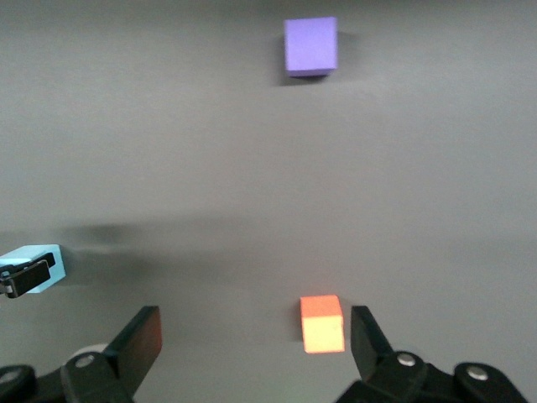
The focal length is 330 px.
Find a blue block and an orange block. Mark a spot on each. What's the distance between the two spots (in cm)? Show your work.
Blue block: pixel (57, 271), depth ≈ 53.4 cm
Orange block: pixel (322, 322), depth ≈ 49.7 cm
Difference in the image plane ≈ 43.9 cm
Depth difference = 53.4 − 49.7 = 3.7 cm
Distance = √(difference in the image plane² + depth difference²) = √(43.9² + 3.7²) = 44.1 cm
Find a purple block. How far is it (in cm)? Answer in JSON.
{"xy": [311, 45], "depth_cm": 40.3}
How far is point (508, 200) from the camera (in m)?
0.49
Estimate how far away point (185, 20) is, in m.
0.45
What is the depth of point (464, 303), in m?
0.53
